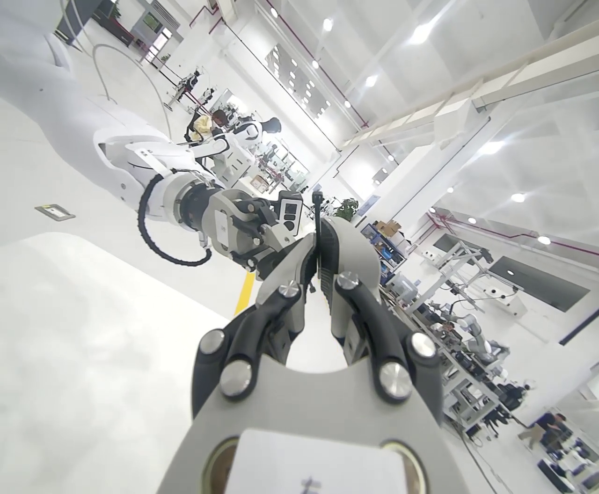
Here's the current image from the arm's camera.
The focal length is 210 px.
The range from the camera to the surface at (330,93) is 10.1 metres.
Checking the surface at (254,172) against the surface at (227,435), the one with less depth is the surface at (227,435).
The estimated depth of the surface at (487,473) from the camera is 2.8 metres.
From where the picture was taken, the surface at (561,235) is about 8.1 metres away.
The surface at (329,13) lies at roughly 7.7 metres from the camera.
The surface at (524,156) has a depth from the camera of 6.6 metres.
